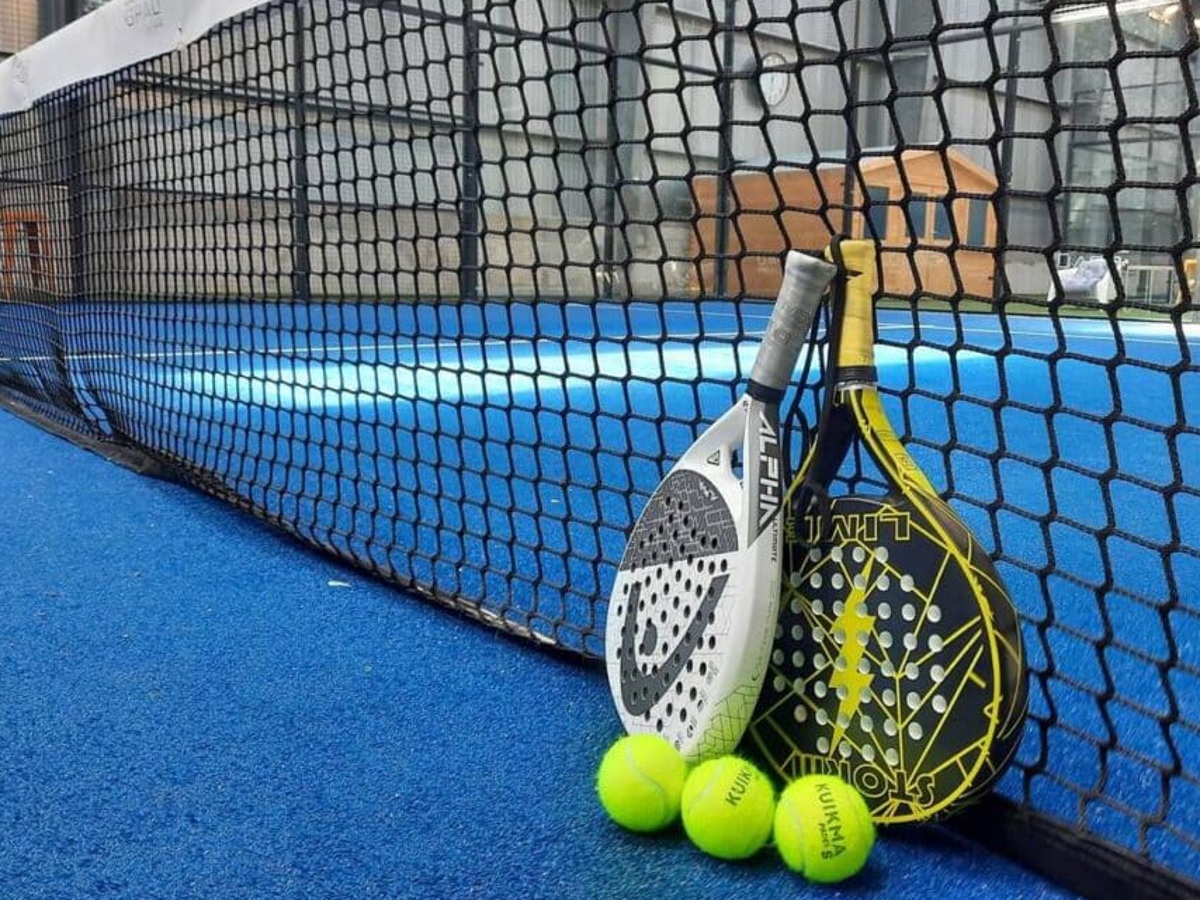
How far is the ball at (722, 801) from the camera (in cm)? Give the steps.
Edge pixels: (728, 755), (727, 860)
Actual size ≈ 7.5 cm
Apparent size = √((728 − 727)² + (860 − 755)²) = 105 px
Focal length ≈ 1040 px
Distance from the camera = focal length × actual size / apparent size = 1040 × 7.5 / 105 = 74.3 cm
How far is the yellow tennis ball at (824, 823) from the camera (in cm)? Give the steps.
Edge pixels: (824, 774), (824, 884)
Actual size ≈ 7.5 cm
Apparent size = 884 − 774 = 110 px
Distance from the camera = focal length × actual size / apparent size = 1040 × 7.5 / 110 = 70.9 cm
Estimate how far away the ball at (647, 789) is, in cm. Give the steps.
Edge pixels: (641, 733), (641, 833)
Actual size ≈ 7.4 cm
Apparent size = 833 − 733 = 100 px
Distance from the camera = focal length × actual size / apparent size = 1040 × 7.4 / 100 = 77.0 cm
